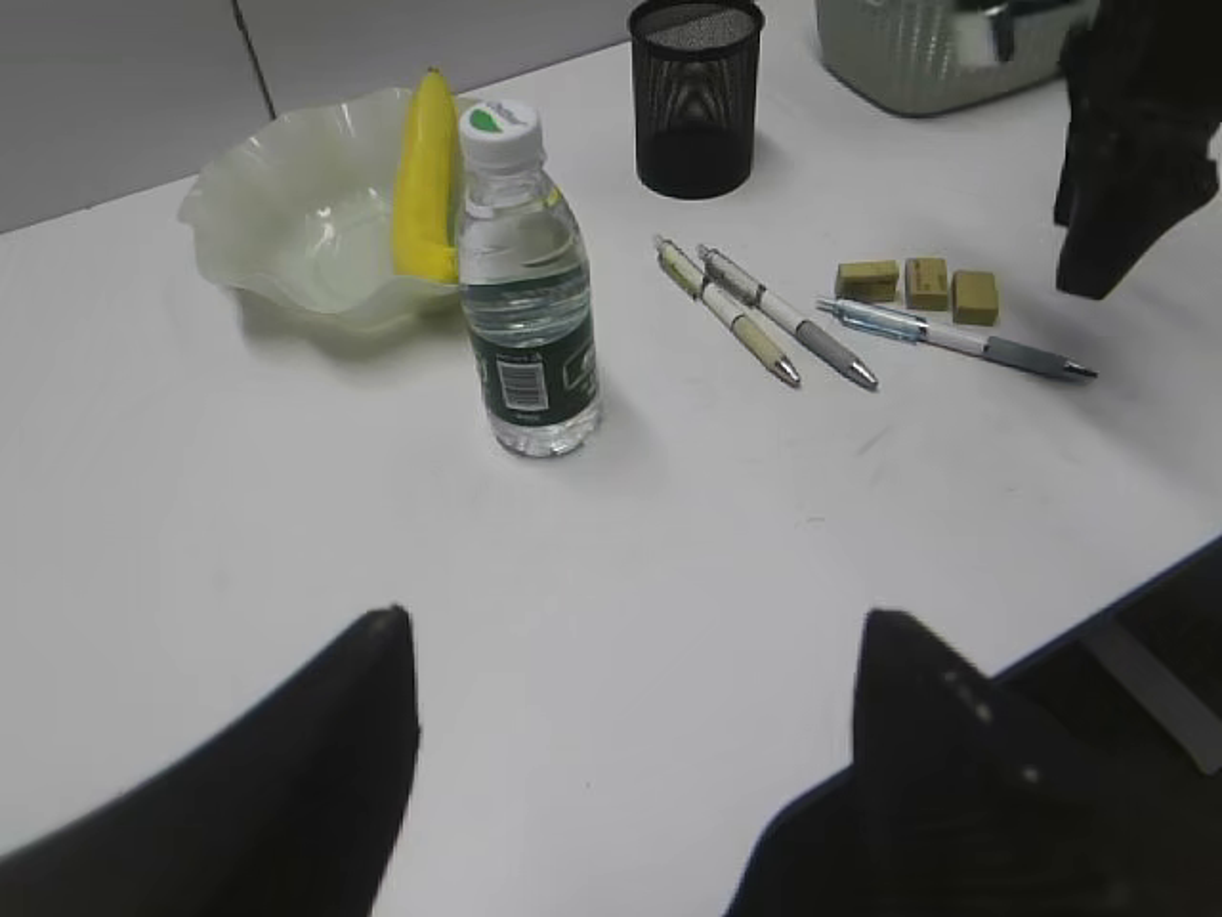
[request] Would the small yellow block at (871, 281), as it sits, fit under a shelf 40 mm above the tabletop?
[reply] yes
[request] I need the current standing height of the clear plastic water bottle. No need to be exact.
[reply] It stands 171 mm high.
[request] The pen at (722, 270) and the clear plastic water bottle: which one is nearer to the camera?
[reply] Looks like the clear plastic water bottle.
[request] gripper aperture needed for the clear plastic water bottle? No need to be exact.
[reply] Probably around 54 mm.
